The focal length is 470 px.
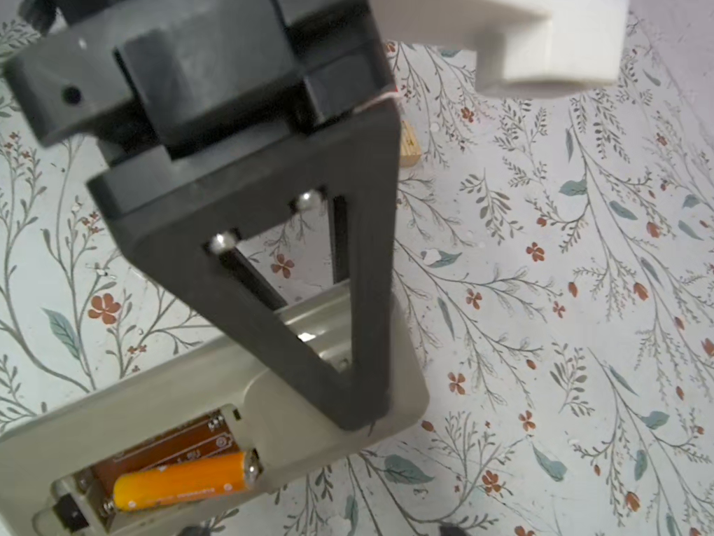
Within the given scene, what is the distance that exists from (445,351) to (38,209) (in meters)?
0.256

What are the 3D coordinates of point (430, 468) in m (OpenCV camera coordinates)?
(0.042, 0.110, 0.277)

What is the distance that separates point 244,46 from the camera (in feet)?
0.258

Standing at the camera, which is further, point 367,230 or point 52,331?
point 52,331

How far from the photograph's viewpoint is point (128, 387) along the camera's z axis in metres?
0.127

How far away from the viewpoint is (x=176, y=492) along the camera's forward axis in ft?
0.420

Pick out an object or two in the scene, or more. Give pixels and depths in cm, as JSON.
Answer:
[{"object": "remote control", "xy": [158, 397], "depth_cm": 12.7}]

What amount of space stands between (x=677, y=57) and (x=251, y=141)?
70.8 cm

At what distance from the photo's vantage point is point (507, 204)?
1.300 feet

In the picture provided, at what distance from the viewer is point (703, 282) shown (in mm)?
456

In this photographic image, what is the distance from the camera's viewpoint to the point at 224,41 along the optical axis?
7.8 centimetres

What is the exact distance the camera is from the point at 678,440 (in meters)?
0.363

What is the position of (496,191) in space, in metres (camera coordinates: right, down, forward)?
(0.112, -0.058, 0.397)

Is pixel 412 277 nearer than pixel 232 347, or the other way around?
pixel 232 347

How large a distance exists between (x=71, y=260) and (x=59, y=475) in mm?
152

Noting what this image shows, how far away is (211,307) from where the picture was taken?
0.350 feet

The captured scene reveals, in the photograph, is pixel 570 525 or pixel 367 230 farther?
pixel 570 525

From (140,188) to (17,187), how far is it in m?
0.215
